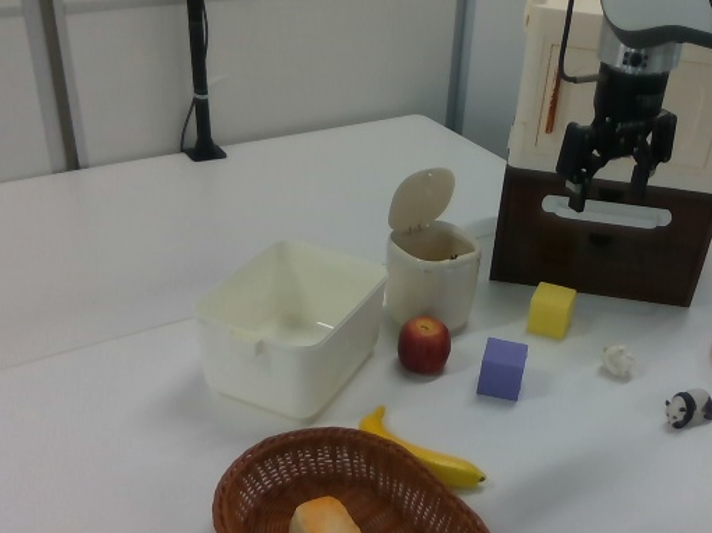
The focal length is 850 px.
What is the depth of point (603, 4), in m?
0.77
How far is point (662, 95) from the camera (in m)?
0.92
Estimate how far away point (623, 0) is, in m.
0.74
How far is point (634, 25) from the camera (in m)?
0.75
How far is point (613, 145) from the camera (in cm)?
94.7
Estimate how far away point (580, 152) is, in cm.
93.6
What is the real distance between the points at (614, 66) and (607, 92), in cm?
2.8
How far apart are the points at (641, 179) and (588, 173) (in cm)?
9.5
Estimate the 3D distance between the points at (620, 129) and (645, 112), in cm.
3.9
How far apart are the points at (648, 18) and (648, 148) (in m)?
0.26
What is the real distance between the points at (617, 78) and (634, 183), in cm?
16.4
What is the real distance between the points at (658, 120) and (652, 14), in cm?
26.1
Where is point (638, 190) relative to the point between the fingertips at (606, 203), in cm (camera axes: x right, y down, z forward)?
4.1, -1.7, 1.0
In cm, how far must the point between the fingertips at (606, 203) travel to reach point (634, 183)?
4.7
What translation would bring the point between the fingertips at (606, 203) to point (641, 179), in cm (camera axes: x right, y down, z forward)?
4.2, -2.9, 0.1
